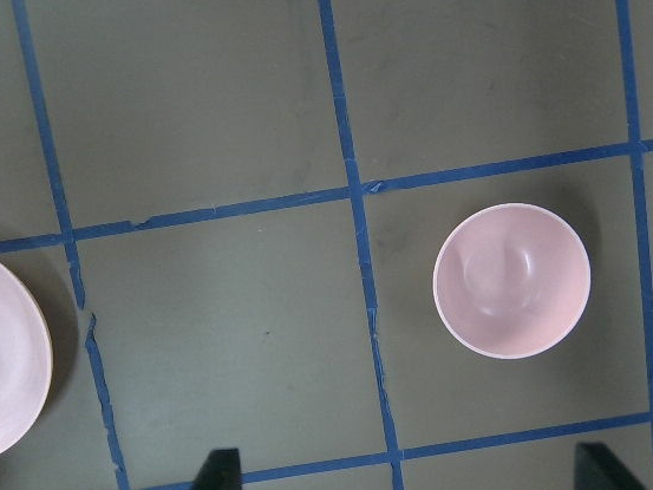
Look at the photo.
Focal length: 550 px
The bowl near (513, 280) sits 0.465 metres from the camera.
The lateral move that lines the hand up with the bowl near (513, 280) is 0.112 metres right.
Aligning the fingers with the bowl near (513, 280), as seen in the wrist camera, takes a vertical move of 0.010 metres up.
